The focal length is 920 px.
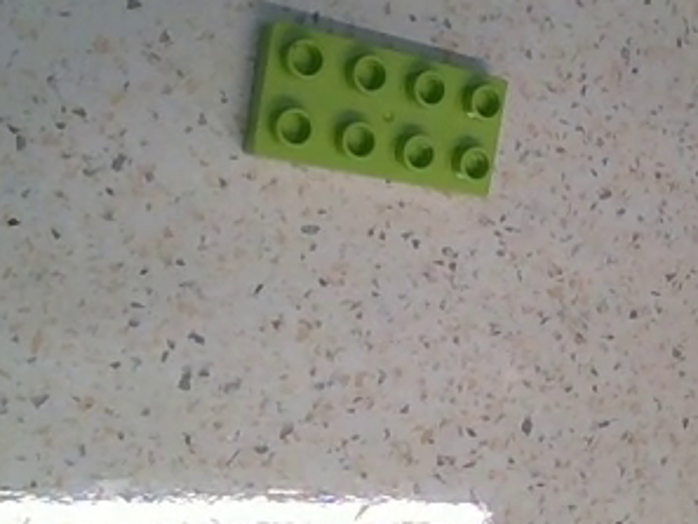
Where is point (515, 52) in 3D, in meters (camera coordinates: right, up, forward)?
(0.046, 0.057, 0.248)

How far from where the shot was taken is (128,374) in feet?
0.739

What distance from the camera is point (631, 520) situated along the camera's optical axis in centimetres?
28.6

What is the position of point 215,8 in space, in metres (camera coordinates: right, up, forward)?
(-0.030, 0.059, 0.220)

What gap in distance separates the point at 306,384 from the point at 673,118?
5.36 inches

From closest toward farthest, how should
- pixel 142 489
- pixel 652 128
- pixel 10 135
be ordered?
pixel 10 135, pixel 142 489, pixel 652 128

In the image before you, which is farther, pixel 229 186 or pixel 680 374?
pixel 680 374

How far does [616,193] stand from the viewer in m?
0.267

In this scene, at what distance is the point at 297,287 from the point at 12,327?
0.064m

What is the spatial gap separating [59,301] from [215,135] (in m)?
0.051

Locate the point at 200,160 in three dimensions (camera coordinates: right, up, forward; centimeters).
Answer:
(-3.4, 2.4, 22.4)

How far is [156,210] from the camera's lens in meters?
0.222

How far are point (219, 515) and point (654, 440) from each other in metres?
0.139

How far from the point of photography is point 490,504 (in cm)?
26.6

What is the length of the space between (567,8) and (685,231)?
80 mm

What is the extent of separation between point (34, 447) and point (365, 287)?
0.086 m

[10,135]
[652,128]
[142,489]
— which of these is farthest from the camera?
[652,128]

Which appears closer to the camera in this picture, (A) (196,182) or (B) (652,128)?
(A) (196,182)

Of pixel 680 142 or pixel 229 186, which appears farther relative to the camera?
pixel 680 142

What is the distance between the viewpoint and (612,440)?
279 mm

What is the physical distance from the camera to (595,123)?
26.0 centimetres

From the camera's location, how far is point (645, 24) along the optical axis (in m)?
0.262

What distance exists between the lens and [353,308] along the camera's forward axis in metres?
0.243
